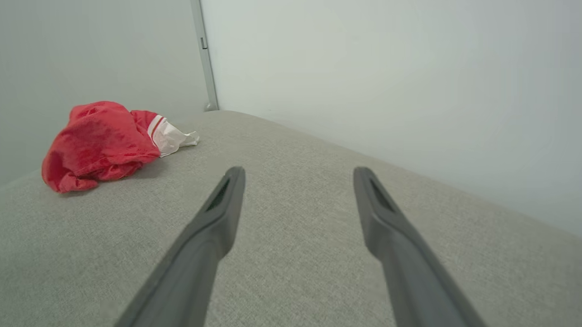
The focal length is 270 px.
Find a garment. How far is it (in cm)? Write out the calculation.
Position in the image: (107, 145)
Opposite edges: (42, 162), (166, 118)
Size in the image = √((166 - 42)² + (162 - 118)²) = 132 px
Real size ≈ 19.1 cm
Depth = focal length × real size / size in the image = 270 × 19.1 / 132 = 39.1 cm
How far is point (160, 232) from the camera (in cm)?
29.5
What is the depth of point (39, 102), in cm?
64.7
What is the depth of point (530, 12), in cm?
38.1
